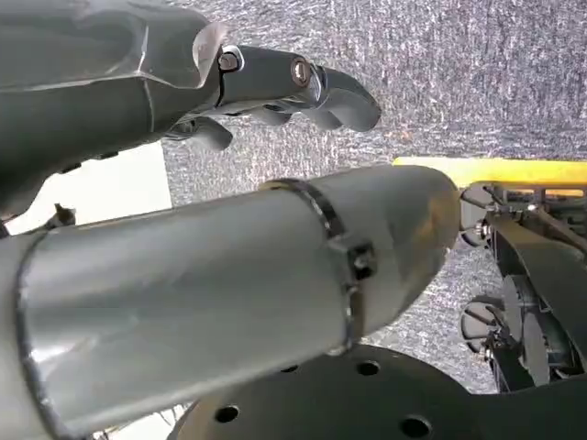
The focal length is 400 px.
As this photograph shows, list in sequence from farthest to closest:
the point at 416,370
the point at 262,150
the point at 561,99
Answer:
the point at 262,150 > the point at 561,99 > the point at 416,370

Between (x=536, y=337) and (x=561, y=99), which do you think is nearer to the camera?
(x=536, y=337)

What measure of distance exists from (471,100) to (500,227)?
0.576ft

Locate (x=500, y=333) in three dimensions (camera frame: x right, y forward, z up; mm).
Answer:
(265, 522, -146)

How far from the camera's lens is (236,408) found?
13.4 centimetres

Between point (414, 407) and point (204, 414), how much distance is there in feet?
0.226

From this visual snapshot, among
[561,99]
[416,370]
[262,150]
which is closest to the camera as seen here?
[416,370]

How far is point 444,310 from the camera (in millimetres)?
601

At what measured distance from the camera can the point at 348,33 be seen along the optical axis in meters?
0.581

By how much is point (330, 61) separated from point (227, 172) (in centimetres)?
31.2

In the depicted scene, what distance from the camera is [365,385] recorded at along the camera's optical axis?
0.136m

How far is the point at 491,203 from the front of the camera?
0.506 meters

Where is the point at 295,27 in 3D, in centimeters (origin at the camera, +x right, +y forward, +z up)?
(0.3, 63.2, 30.4)

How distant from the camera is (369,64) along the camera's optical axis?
574 millimetres

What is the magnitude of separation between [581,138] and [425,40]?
0.215 metres

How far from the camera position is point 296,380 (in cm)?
14.1

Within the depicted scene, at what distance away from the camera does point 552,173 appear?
469 millimetres

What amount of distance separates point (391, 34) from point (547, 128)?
229 mm

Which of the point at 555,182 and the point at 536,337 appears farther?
the point at 555,182

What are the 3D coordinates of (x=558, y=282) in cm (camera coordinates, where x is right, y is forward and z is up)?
(18.3, 28.4, -4.4)

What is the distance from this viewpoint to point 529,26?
1.481 ft

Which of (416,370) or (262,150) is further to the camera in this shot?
(262,150)

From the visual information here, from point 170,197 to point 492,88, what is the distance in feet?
2.388
